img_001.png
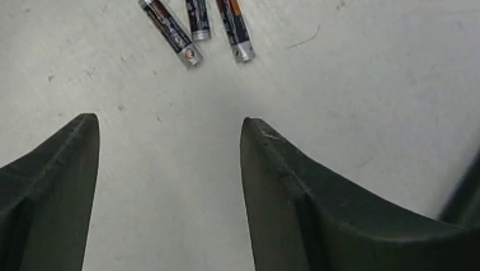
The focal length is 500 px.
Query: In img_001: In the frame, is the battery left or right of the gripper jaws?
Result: left
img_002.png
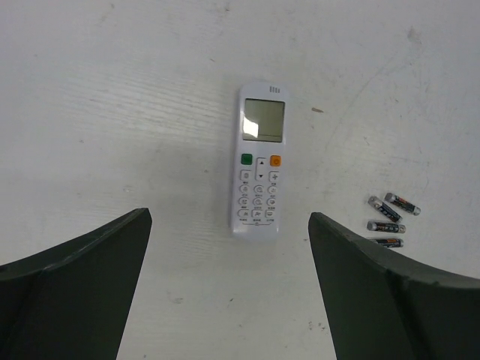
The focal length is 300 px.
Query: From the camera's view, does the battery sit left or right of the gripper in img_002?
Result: right
